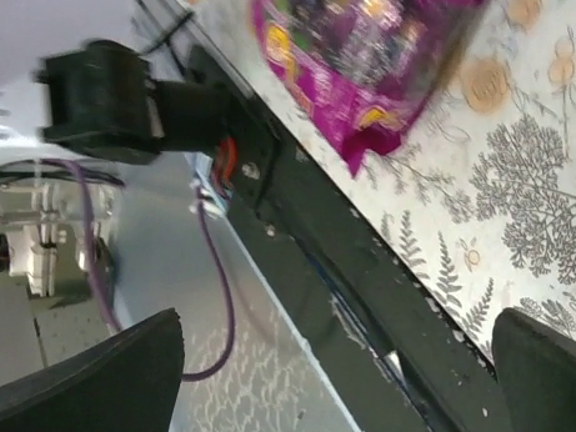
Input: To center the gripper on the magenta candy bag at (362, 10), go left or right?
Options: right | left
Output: right
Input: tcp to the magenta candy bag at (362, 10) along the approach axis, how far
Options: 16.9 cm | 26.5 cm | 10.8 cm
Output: 16.9 cm
